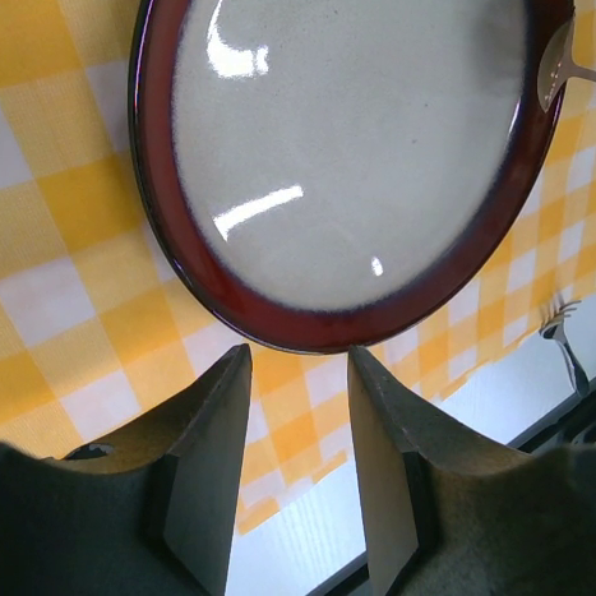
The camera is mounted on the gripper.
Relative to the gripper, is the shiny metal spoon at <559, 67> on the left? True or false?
false
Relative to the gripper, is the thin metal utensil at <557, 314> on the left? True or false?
false
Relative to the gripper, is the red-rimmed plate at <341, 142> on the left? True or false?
false
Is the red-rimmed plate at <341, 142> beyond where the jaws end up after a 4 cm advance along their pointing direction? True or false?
true
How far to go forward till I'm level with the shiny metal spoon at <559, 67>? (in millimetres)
about 134 mm
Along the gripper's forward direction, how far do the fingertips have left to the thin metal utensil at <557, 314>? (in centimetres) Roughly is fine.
about 14 cm
